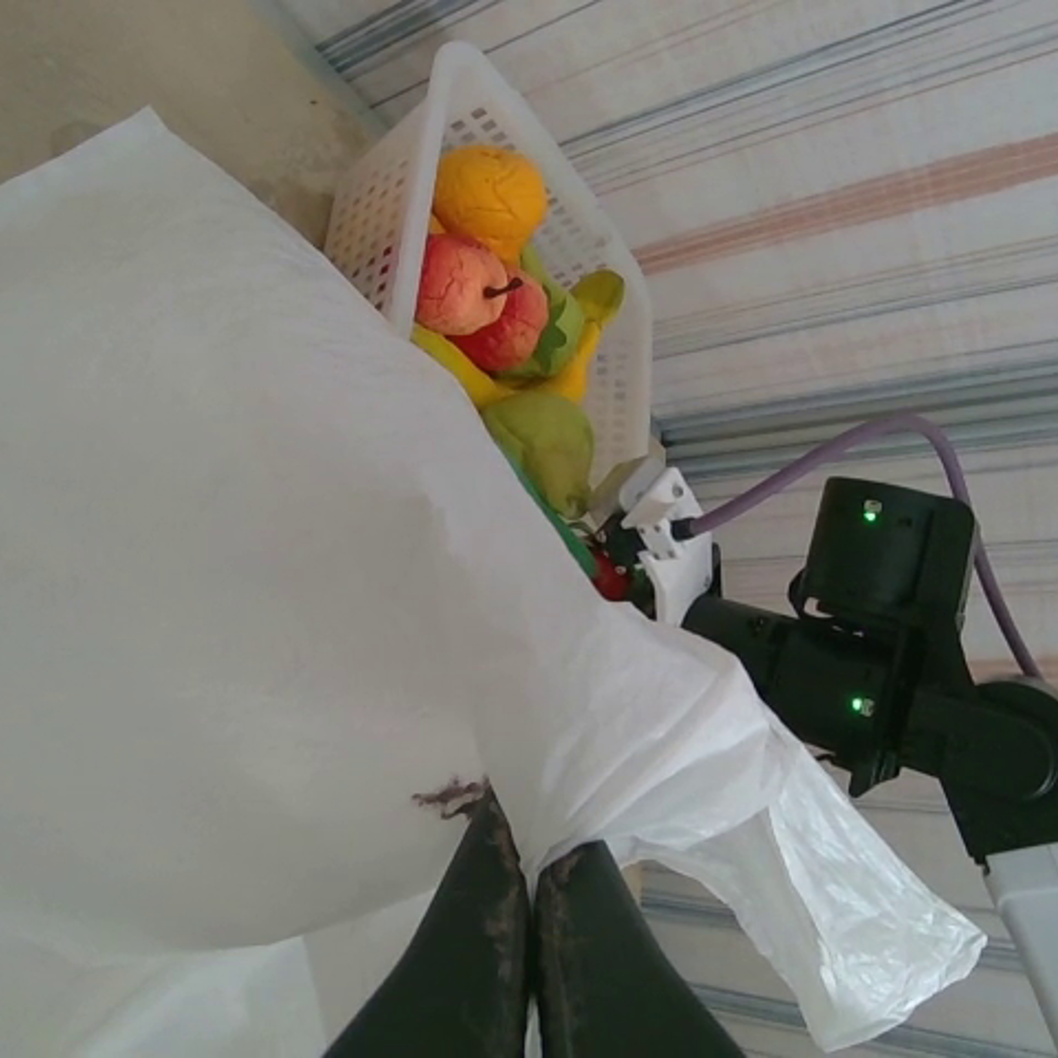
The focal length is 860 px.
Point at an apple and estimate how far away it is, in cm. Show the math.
Location: (463, 287)
Edge pixels: (462, 333), (476, 243)
Size in pixels = √((476 - 462)² + (333 - 243)²) = 91 px
Real size ≈ 4.3 cm
Depth = focal length · real size / size in pixels = 860 · 4.3 / 91 = 40.6 cm
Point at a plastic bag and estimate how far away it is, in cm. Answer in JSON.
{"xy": [195, 583], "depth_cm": 24.1}
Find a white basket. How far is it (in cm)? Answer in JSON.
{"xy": [375, 247], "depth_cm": 42.4}
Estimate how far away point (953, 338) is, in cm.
74.8
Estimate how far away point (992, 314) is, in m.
0.713
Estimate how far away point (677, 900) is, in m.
0.816
